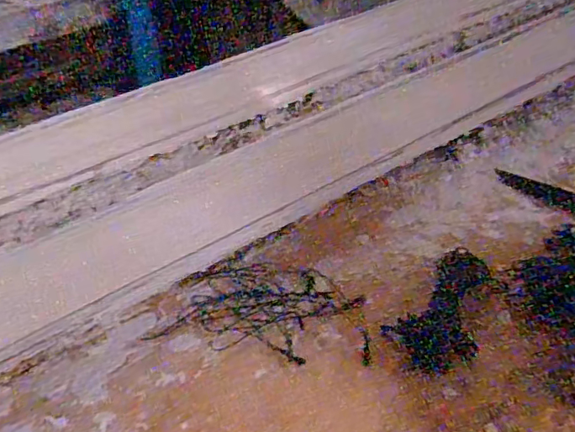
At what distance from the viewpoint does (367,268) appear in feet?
1.664

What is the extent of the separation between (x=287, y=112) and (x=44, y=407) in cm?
46.5

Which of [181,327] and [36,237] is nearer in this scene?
[181,327]

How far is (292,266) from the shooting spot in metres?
0.503

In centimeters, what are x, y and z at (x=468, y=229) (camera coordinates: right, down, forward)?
(20.0, 1.6, 55.6)

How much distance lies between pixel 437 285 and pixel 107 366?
0.314 meters

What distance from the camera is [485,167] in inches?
24.69

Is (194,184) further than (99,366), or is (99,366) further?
(194,184)

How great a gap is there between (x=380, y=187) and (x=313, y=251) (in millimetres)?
132

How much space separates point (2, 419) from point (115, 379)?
0.093 metres

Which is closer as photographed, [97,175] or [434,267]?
[434,267]

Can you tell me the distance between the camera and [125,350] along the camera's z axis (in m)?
0.439

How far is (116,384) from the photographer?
0.415 meters

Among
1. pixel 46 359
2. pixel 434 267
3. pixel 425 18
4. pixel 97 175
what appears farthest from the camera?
pixel 425 18

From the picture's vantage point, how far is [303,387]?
0.412 m

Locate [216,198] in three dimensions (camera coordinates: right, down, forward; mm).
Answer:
(-85, -20, 585)

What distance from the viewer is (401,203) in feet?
1.921

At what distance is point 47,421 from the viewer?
1.289 feet

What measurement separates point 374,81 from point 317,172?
225mm

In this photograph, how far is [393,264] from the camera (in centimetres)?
51.0

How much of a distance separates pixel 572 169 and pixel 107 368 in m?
0.585

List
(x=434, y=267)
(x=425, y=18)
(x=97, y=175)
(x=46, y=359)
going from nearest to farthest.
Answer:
(x=46, y=359)
(x=434, y=267)
(x=97, y=175)
(x=425, y=18)

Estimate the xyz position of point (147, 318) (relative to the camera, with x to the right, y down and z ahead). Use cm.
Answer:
(-13.3, 9.8, 46.2)
